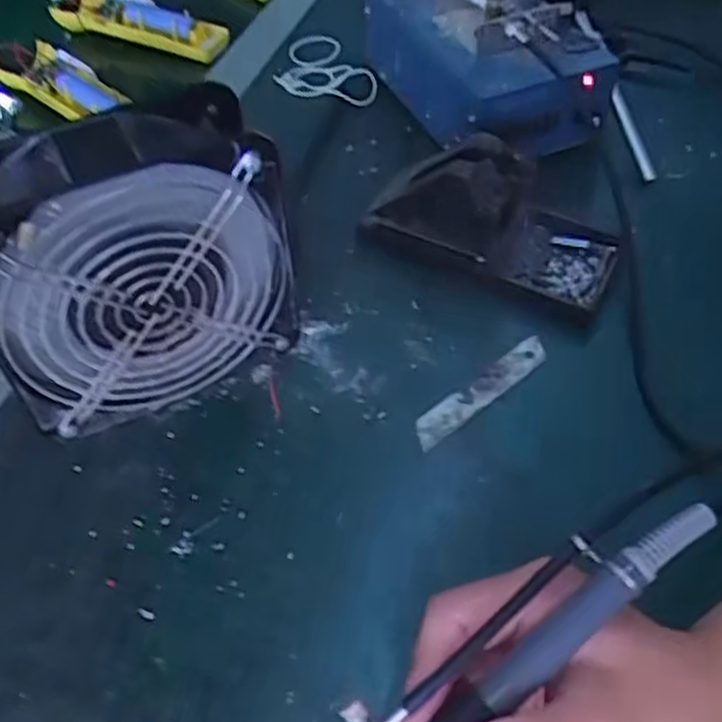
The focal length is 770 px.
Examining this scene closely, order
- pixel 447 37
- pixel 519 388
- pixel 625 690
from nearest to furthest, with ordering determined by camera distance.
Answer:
1. pixel 625 690
2. pixel 519 388
3. pixel 447 37

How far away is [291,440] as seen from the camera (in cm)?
41.1

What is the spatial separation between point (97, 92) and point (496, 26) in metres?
0.30

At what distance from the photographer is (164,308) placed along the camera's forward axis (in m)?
0.37

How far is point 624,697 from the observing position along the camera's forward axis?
9.65 inches

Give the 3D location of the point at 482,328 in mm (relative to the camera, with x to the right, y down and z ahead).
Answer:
(71, -19, 453)

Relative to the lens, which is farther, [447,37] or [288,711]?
[447,37]

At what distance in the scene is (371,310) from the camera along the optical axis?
0.47m

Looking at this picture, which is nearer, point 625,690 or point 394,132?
point 625,690

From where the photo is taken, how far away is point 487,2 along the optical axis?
0.54 metres

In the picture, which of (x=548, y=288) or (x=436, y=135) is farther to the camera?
(x=436, y=135)

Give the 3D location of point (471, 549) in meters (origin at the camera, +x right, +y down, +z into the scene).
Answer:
(0.053, 0.090, 0.368)

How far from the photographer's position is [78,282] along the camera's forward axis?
33.8 cm

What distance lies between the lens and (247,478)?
0.40 meters

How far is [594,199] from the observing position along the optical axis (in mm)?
507

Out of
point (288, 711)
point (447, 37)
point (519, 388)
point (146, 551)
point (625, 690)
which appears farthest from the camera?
point (447, 37)

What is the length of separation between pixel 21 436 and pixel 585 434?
11.63 inches

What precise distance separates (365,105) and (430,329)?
0.24m

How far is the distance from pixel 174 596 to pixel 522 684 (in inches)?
6.98

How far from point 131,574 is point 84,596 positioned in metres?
0.02

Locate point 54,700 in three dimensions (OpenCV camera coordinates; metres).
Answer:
(-0.130, 0.144, 0.327)

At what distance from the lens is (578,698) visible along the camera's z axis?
0.24 m

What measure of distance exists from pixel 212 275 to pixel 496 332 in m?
0.17
